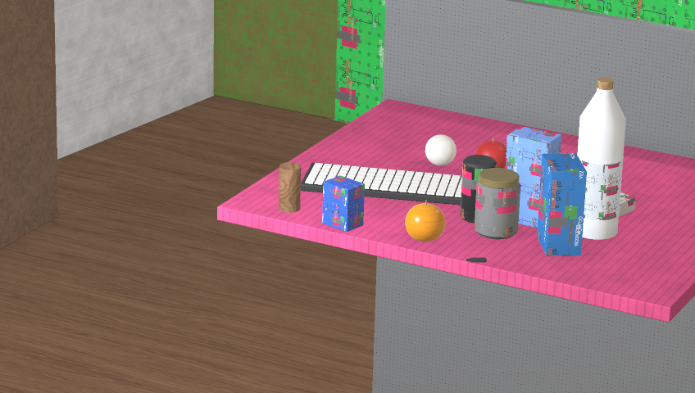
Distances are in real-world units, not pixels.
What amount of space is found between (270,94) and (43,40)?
131.8cm

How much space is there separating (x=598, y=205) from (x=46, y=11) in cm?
251.3

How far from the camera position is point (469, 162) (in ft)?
15.063

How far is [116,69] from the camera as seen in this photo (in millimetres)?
7441

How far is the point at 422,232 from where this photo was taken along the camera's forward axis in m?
4.495

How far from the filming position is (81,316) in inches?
245.70

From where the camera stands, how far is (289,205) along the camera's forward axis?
4.644 metres

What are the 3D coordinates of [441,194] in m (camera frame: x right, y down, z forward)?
(0.187, -0.004, 4.718)

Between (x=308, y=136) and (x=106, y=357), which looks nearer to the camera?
(x=106, y=357)

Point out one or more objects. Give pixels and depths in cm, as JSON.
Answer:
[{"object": "bottle", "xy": [601, 160], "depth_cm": 450.4}, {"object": "jar", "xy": [497, 203], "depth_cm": 451.8}]

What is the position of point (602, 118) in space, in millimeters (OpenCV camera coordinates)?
(484, -148, 4481)

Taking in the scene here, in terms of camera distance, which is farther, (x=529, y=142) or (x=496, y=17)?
(x=496, y=17)

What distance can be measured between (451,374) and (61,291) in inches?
54.75

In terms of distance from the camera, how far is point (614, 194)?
178.77 inches

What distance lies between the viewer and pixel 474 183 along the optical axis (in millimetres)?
4591

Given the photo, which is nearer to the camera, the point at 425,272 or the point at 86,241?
the point at 425,272

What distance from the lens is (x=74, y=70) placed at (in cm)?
727.2

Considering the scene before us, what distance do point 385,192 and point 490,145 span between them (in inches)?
10.64
